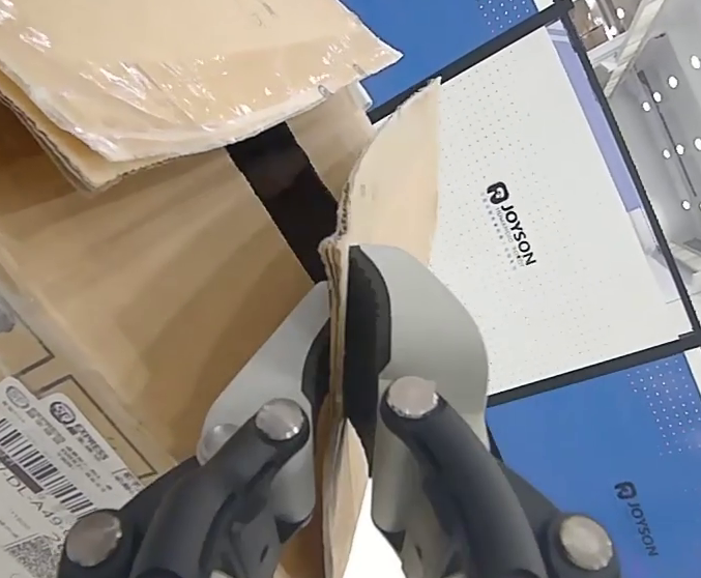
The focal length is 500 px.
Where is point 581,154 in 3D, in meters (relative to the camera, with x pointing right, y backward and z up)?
(0.978, -2.068, 0.543)

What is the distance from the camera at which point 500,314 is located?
233.8cm

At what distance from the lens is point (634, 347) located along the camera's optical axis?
211.8 centimetres

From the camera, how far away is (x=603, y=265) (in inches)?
83.20

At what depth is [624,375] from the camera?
2.16 metres

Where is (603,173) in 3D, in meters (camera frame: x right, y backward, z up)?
(1.058, -2.044, 0.459)

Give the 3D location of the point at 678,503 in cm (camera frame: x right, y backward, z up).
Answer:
(142.6, -215.3, -95.4)

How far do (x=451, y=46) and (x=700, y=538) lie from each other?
2420 mm

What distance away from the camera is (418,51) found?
2.25m

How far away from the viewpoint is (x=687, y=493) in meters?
2.13

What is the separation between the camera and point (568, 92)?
2.04m

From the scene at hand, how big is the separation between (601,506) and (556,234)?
1.26 meters

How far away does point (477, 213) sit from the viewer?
7.547 feet

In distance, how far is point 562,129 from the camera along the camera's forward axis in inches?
81.90
